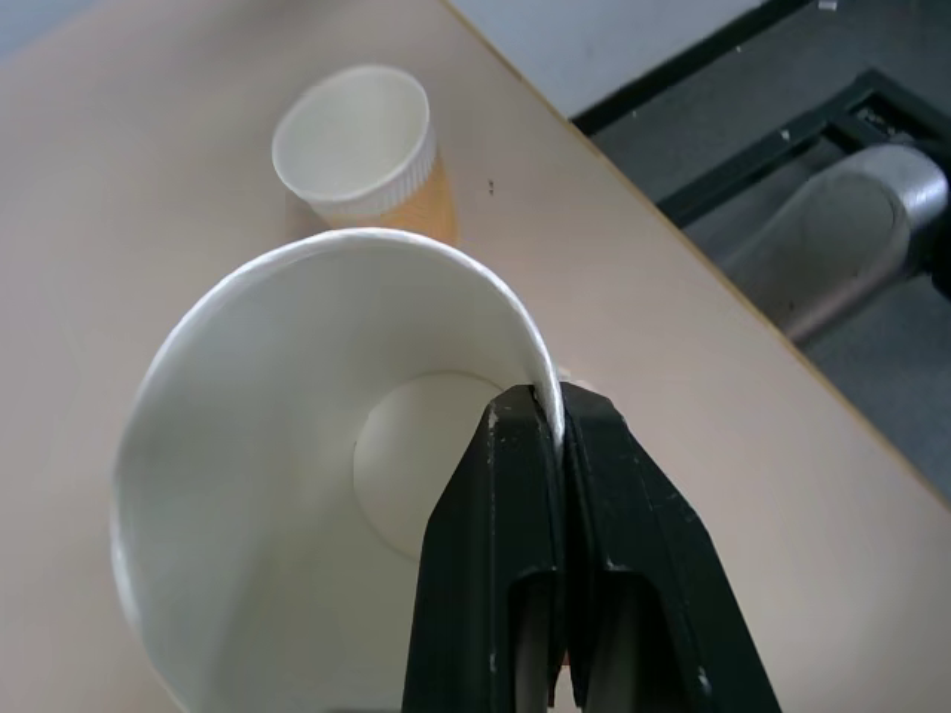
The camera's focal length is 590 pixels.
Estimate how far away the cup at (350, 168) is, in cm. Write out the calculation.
Actual size ~ 6.6 cm
Opposite edges: (287, 185), (435, 147)
Size in the image = sqrt((435 - 287)**2 + (185 - 147)**2) = 153 px
Depth = focal length * actual size / size in the image = 590 * 6.6 / 153 = 25.5 cm
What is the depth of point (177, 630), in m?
0.09
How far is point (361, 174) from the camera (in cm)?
25.2
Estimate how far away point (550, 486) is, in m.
0.07
